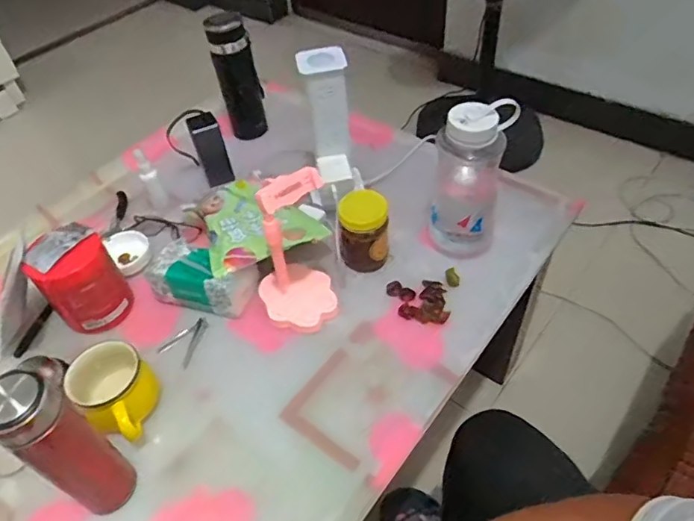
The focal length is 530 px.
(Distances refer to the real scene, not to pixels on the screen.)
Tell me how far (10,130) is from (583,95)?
2615 mm

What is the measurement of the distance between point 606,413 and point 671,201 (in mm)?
899

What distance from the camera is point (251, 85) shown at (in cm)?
105.7

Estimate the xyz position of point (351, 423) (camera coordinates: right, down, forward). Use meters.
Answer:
(0.005, 0.208, 0.675)

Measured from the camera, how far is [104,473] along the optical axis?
57.0cm

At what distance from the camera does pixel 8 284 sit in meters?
0.688

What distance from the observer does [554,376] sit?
5.378 feet

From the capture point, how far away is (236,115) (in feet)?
3.533

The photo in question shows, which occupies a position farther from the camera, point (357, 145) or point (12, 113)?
point (12, 113)

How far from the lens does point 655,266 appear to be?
172.8cm

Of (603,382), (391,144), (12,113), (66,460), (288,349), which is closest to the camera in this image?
(66,460)

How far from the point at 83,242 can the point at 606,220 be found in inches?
67.70

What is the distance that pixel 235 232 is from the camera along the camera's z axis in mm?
804

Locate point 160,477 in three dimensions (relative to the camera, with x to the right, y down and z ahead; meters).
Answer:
(-0.227, 0.263, 0.642)

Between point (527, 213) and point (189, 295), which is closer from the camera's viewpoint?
point (189, 295)

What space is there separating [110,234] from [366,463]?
603 mm

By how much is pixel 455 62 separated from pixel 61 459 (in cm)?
260.5

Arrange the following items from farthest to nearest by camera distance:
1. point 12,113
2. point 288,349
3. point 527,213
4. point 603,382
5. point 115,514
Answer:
point 12,113 > point 603,382 > point 527,213 > point 288,349 > point 115,514

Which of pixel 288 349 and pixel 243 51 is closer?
pixel 288 349

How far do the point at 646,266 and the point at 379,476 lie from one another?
147.3 centimetres

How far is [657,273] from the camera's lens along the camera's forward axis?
174.7cm

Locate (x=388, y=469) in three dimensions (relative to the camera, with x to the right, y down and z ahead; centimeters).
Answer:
(4.9, 24.9, 62.9)

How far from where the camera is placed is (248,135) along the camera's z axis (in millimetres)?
1108
